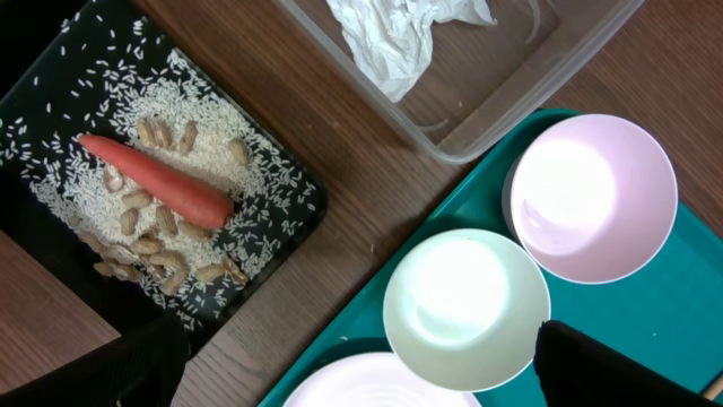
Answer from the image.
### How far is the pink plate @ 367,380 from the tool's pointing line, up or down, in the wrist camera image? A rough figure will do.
0.19 metres down

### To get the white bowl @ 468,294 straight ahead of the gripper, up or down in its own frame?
Down

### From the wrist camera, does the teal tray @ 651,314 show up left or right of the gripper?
Right

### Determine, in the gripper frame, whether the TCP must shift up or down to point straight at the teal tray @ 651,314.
Down

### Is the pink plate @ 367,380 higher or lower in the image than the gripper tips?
Lower

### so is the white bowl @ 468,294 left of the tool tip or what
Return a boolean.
False

